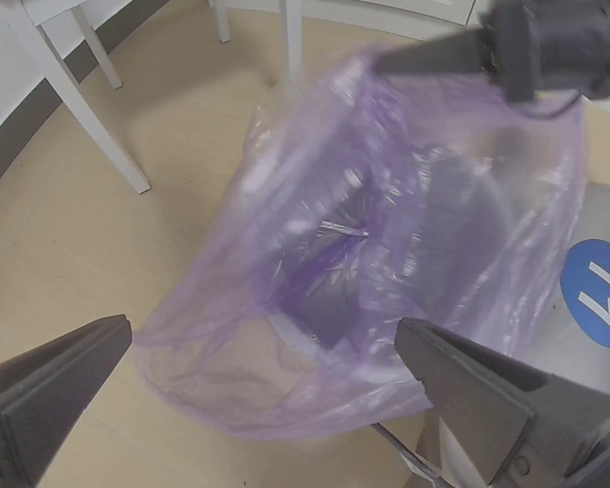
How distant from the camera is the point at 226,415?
386 millimetres

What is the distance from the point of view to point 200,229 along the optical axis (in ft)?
1.569

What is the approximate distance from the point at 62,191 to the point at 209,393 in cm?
50.0

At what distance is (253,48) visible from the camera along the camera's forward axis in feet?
2.062

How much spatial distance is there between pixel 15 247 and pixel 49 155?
0.782 ft

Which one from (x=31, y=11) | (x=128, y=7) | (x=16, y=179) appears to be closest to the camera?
(x=31, y=11)

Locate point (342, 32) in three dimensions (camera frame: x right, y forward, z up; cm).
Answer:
(12.0, 67.0, 56.9)

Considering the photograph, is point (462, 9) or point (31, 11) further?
point (462, 9)

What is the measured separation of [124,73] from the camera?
595 millimetres

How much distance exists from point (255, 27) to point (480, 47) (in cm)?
79.5

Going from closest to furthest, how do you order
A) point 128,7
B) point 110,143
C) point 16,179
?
1. point 110,143
2. point 16,179
3. point 128,7

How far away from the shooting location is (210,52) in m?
0.624

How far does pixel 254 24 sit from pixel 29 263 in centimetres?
83.5

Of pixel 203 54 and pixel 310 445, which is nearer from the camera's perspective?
pixel 310 445

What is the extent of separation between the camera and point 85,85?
585mm

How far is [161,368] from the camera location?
1.334 feet

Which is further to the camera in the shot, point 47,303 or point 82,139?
point 82,139

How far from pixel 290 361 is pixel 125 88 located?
2.337ft

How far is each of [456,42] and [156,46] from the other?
33.77 inches

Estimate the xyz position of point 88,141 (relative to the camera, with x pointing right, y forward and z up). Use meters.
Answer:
(-0.497, 0.530, 0.217)

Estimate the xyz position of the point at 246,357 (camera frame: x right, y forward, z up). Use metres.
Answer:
(-0.081, 0.424, -0.169)

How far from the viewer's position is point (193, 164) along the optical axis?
20.13 inches

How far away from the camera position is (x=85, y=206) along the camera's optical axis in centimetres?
48.1
